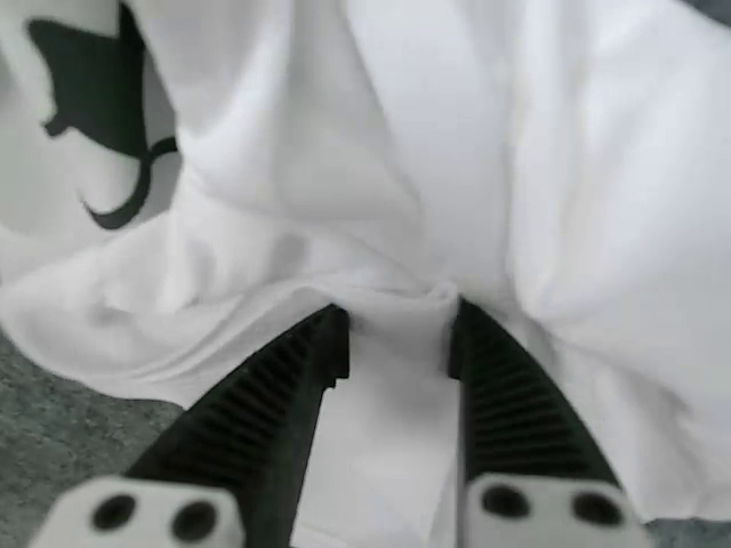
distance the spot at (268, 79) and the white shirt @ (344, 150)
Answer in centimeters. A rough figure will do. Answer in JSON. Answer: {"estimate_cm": 2}
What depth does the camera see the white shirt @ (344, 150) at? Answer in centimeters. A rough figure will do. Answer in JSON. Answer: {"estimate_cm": 11}
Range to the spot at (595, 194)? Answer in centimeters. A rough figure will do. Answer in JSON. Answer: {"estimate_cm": 11}
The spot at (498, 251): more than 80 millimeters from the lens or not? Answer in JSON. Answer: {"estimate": true}
